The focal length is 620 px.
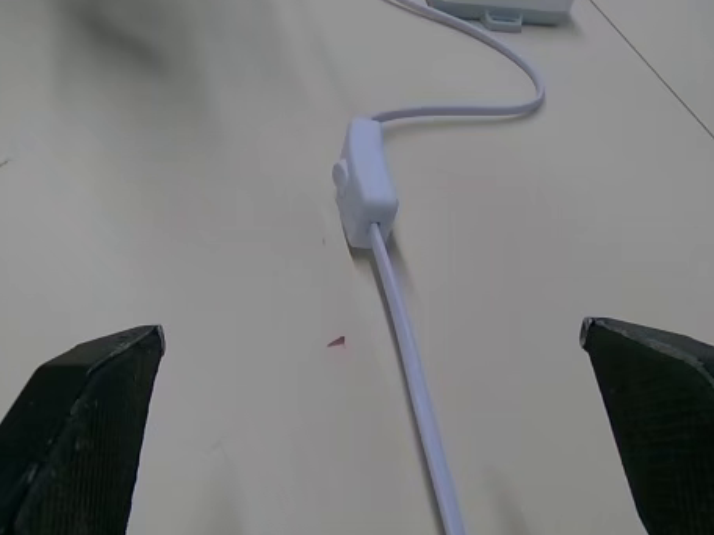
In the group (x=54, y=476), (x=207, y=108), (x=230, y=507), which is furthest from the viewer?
(x=207, y=108)

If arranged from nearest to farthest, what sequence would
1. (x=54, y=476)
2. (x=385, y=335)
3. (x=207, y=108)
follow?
(x=54, y=476)
(x=385, y=335)
(x=207, y=108)

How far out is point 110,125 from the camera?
0.868 ft

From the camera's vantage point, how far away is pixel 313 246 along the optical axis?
0.241 metres

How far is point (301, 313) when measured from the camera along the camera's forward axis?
219 mm

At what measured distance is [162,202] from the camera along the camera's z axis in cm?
24.1

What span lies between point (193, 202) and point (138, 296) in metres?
0.051

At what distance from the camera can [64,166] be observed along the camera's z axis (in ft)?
0.801

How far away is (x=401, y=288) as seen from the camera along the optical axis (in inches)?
9.28

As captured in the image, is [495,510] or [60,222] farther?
[60,222]

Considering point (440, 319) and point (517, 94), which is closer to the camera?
point (440, 319)

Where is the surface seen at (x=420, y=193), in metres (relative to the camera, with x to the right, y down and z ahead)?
(0.027, -0.032, 0.273)

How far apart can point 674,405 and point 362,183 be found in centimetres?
16.3

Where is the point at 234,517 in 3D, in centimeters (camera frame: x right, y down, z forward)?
(-3.4, 7.0, 16.9)

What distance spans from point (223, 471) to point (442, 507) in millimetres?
65

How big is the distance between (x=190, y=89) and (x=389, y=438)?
0.192 m

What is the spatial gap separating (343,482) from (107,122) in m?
0.186

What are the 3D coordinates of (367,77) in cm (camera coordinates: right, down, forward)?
(0.5, -9.9, 32.5)

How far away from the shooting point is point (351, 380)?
0.673 ft

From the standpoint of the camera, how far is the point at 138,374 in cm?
8.9

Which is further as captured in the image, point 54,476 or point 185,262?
point 185,262

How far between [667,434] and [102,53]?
0.984 ft

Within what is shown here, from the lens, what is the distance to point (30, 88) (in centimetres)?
27.2
